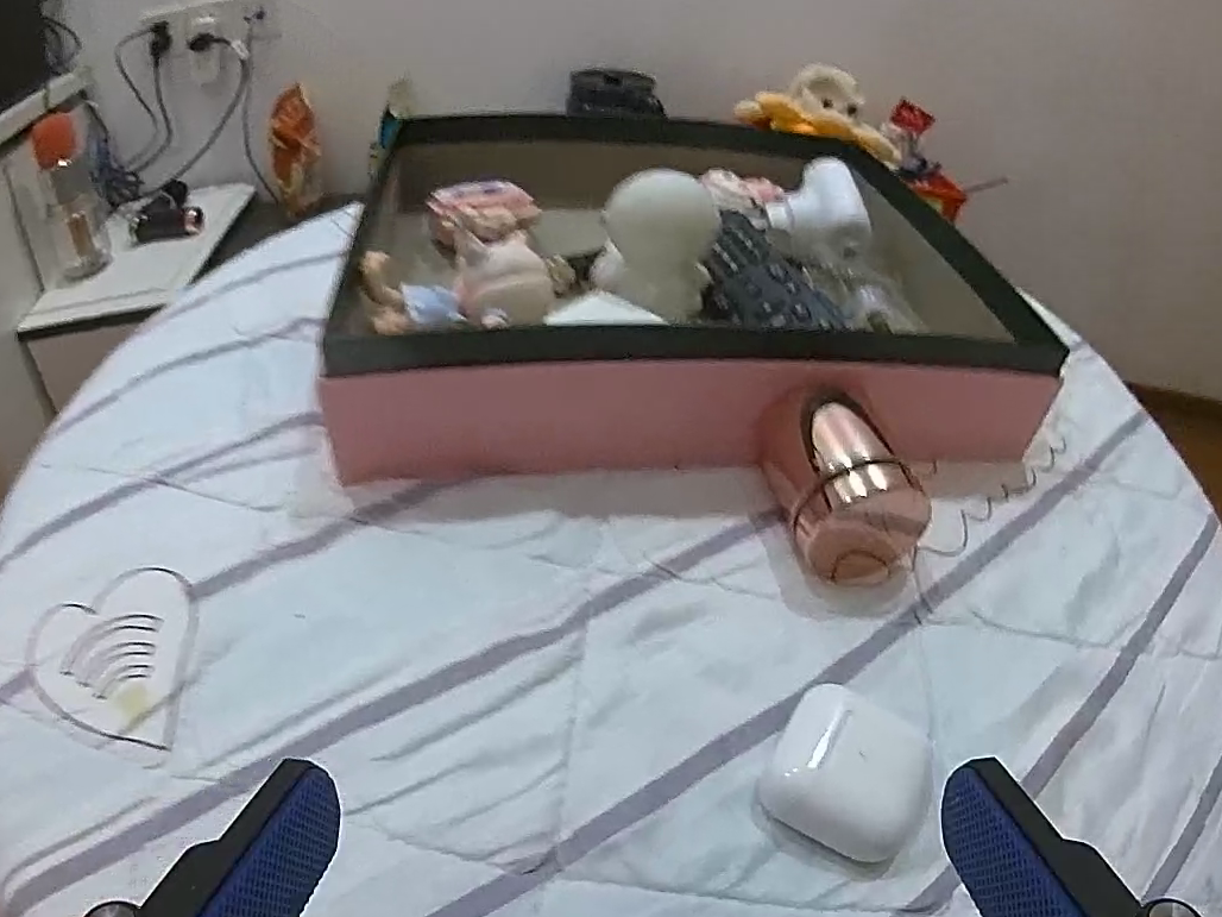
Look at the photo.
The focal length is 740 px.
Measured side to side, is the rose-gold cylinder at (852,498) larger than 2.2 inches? No
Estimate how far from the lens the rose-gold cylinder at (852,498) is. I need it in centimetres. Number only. 21.9
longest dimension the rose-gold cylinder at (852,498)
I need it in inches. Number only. 2.8
